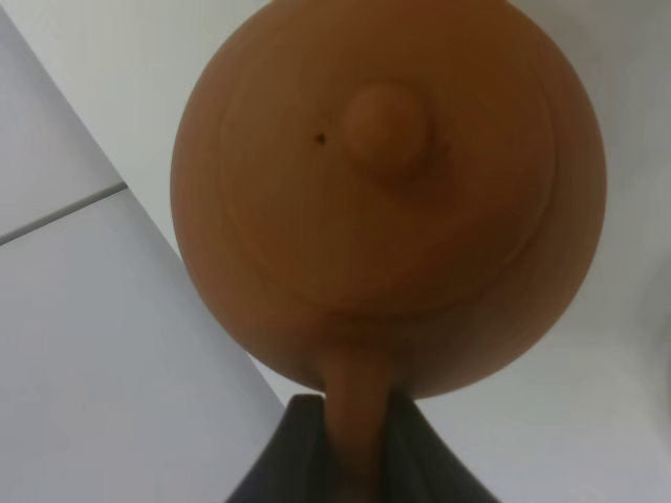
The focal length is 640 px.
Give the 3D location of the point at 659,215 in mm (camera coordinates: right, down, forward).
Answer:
(80, -8, 158)

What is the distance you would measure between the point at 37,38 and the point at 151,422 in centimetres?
18.4

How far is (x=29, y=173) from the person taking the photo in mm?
320

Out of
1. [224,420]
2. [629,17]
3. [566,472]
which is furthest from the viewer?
[224,420]

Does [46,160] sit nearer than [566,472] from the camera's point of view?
No

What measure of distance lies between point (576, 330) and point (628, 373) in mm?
17

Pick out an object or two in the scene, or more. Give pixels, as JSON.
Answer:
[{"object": "teapot", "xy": [388, 199]}]

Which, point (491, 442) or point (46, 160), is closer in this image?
point (491, 442)

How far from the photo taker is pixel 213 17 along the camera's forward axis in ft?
0.664

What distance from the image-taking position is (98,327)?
0.319 m

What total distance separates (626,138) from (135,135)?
0.566 feet

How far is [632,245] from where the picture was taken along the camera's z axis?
16.4cm

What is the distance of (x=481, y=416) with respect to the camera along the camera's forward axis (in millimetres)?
216

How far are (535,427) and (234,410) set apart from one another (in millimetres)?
158

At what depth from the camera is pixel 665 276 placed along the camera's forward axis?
162 mm

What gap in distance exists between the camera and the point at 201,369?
313 millimetres

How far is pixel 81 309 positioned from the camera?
321 mm

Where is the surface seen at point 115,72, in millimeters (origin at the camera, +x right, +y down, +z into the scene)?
(-80, -65, 237)
